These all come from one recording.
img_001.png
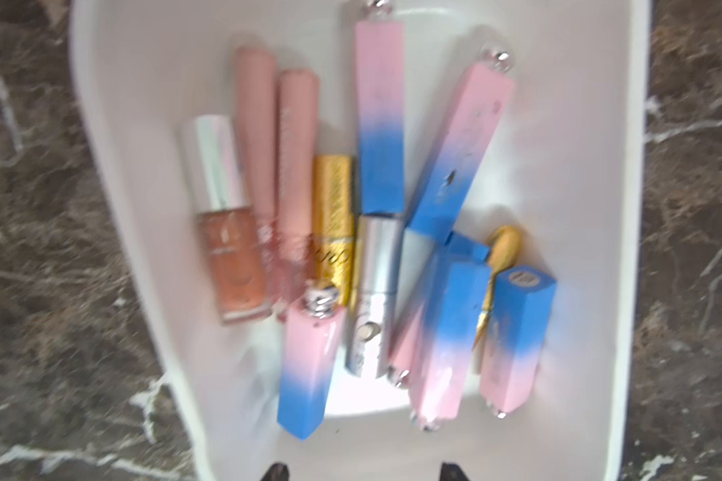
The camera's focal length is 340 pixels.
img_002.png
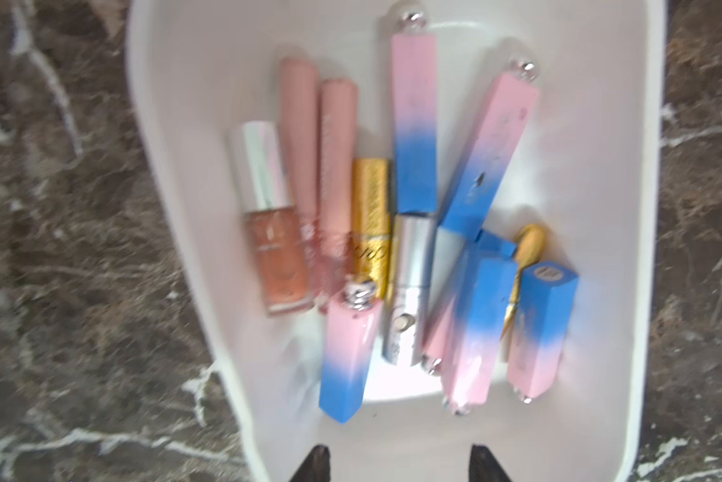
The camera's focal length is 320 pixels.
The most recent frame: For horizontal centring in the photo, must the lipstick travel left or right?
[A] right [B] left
[B] left
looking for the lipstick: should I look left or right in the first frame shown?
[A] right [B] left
[A] right
